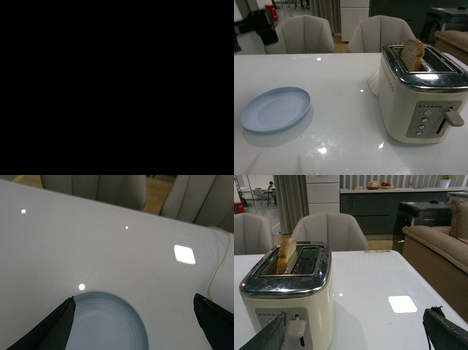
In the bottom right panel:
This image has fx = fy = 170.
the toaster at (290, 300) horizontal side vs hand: Left
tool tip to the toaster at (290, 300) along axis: 12 centimeters
